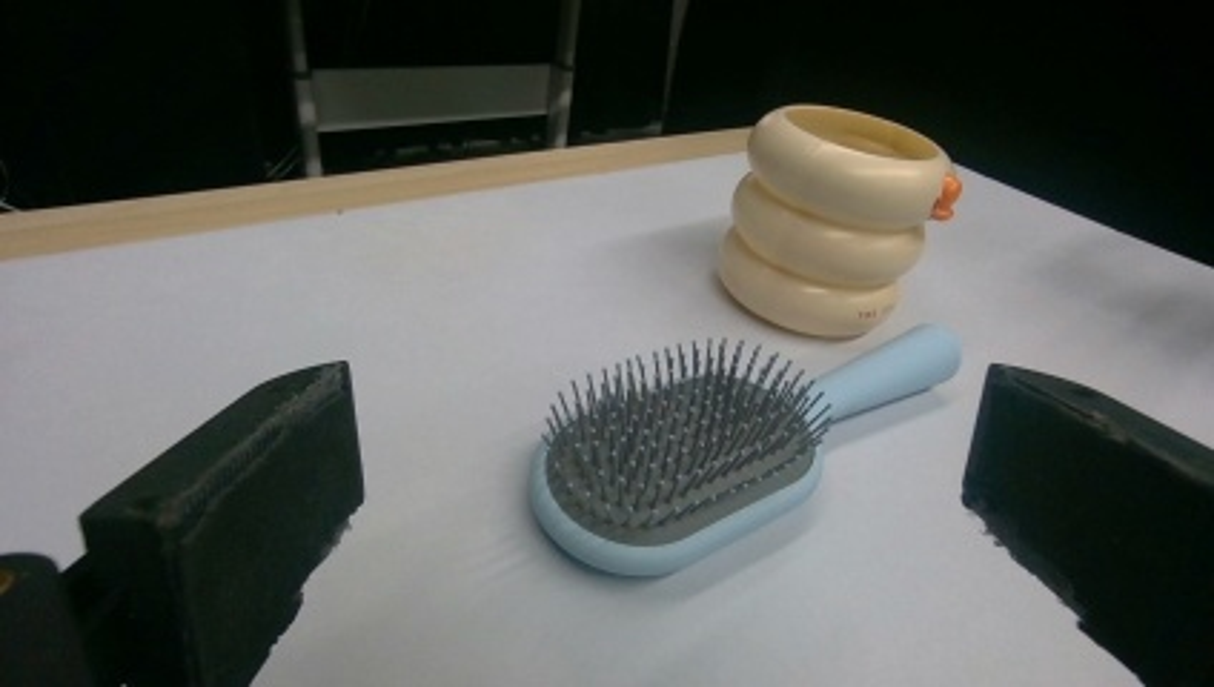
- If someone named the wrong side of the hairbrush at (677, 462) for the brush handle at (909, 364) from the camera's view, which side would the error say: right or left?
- left
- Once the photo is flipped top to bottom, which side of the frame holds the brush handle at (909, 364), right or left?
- right
